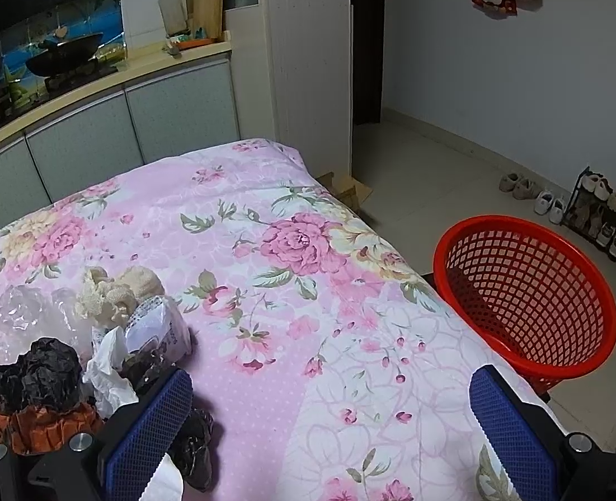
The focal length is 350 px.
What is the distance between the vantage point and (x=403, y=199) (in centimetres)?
157.6

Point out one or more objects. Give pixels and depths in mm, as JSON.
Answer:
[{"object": "table", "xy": [274, 295], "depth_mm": 259}, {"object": "trash", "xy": [89, 368], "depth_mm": 141}]

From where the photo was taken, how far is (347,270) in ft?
0.89

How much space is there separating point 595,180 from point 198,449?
1.83 meters

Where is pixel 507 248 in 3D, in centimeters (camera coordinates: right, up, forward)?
(23.7, 0.6, 36.2)

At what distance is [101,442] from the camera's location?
0.204 ft

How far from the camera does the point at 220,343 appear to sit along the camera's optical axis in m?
0.23

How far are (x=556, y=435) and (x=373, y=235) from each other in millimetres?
262

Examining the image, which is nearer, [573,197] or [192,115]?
[192,115]

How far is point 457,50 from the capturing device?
66.08 inches

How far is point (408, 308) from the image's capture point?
23.6 centimetres

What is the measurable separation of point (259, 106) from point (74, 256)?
88.1 centimetres

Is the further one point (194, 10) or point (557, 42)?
point (557, 42)

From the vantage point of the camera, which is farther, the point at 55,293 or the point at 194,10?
the point at 194,10

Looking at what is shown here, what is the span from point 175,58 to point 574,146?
1.86 m

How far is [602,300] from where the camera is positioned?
0.26 metres

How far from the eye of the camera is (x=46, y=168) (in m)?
0.86

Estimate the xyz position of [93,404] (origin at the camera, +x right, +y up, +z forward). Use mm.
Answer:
(-112, -76, 139)
